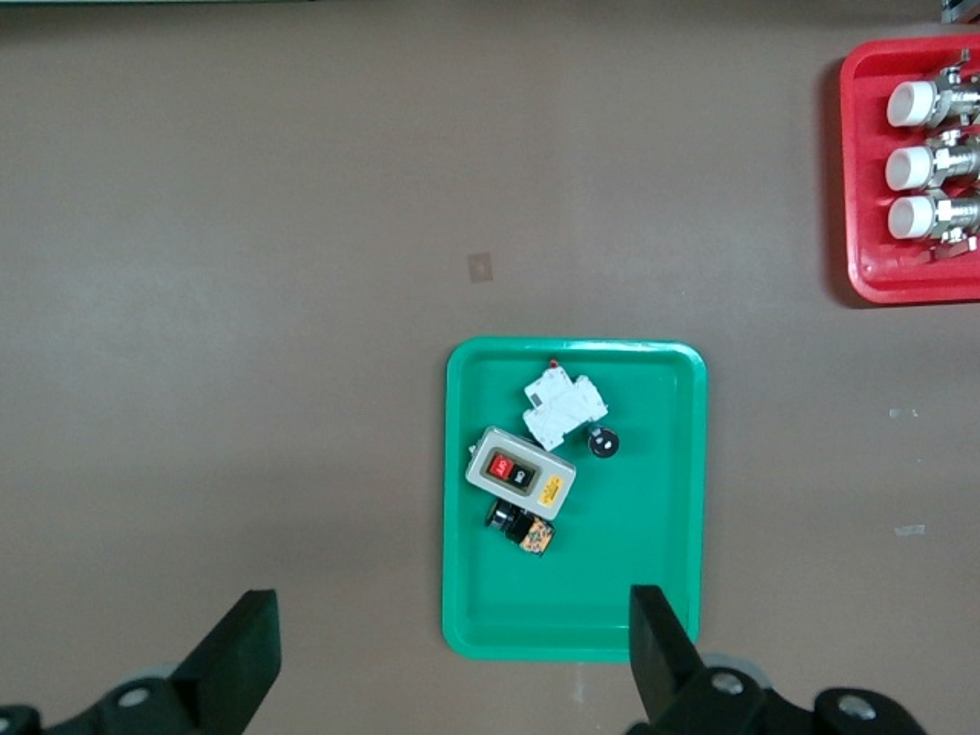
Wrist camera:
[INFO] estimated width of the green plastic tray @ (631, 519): 261 mm
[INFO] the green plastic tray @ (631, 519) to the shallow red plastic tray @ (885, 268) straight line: 375 mm
